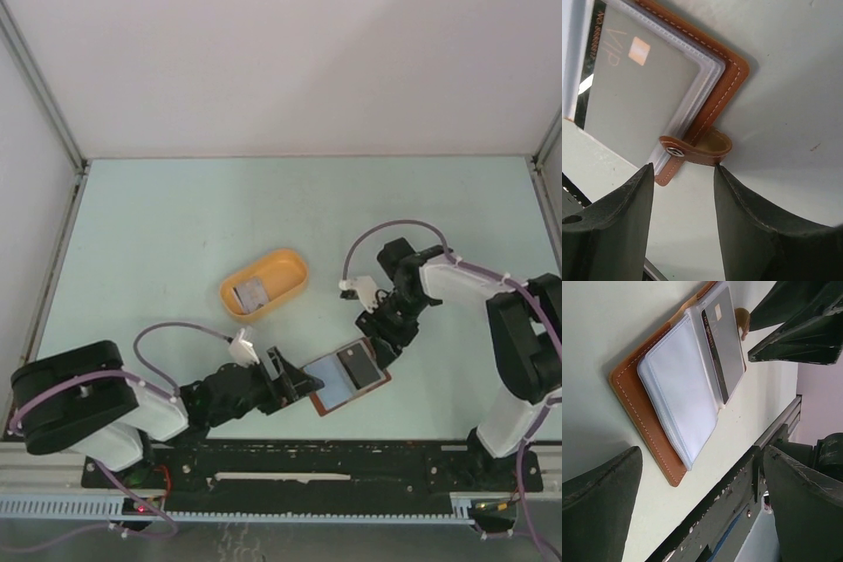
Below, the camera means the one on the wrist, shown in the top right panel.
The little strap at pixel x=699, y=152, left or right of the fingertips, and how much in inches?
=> 0.3 in right
